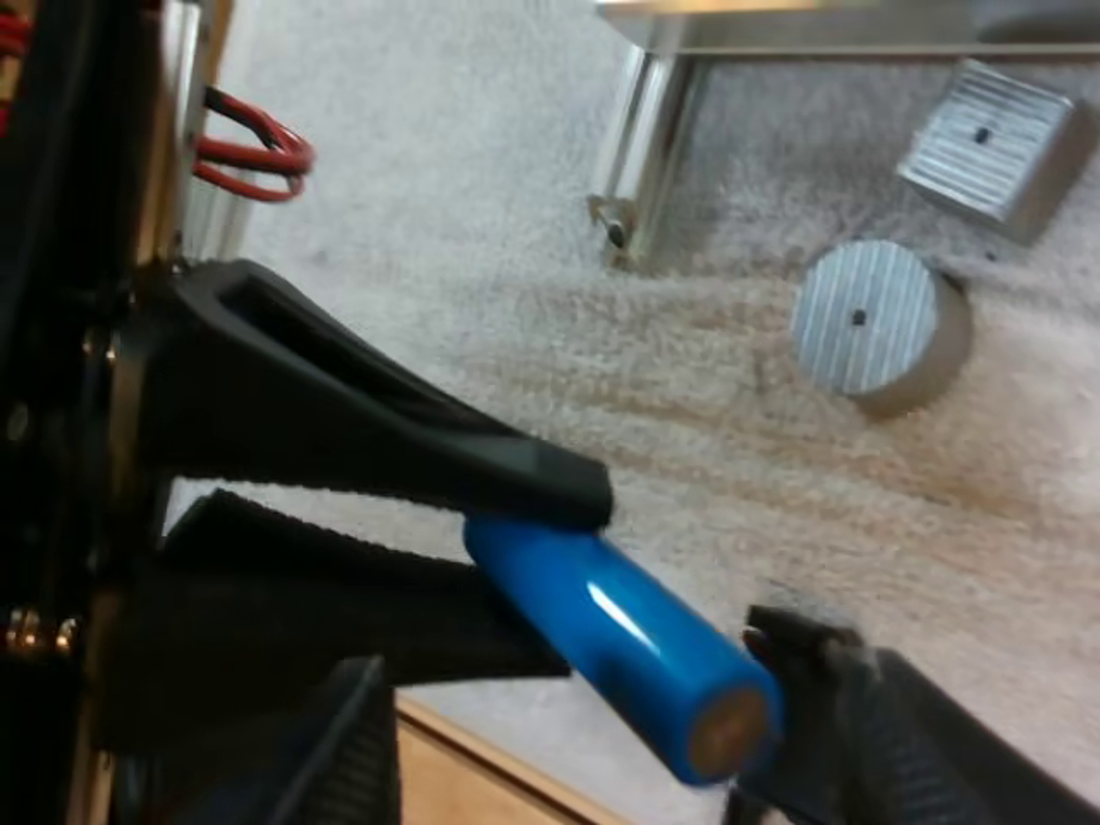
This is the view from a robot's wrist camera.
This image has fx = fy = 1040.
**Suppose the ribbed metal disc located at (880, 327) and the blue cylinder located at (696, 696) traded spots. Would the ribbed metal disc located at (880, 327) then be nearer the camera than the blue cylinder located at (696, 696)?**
Yes.

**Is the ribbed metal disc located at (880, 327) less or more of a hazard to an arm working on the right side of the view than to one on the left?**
More.

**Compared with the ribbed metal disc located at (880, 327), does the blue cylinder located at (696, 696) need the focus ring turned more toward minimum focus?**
Yes.

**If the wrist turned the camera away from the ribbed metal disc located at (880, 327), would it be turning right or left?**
Left.

